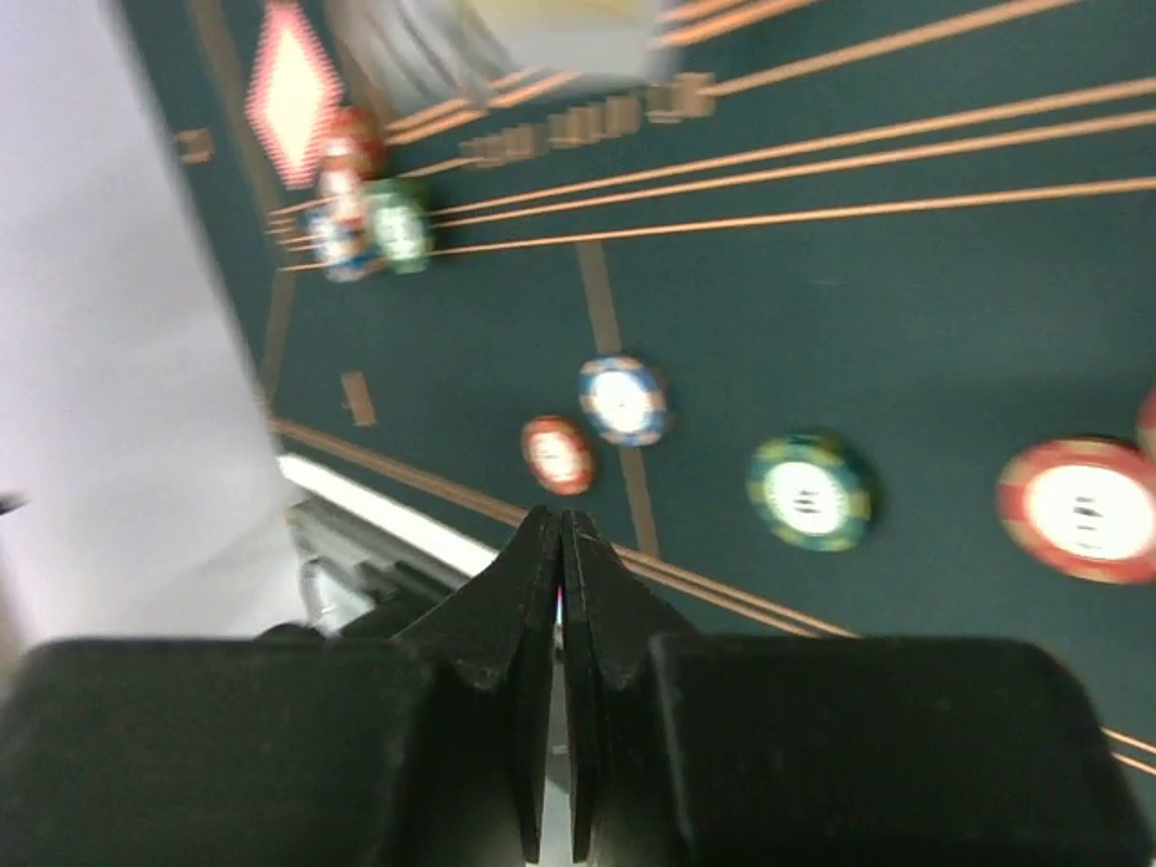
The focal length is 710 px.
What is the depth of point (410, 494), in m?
0.526
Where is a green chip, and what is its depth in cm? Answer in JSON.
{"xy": [400, 221], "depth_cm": 34.6}
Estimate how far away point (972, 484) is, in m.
0.201
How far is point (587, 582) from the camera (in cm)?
9.9
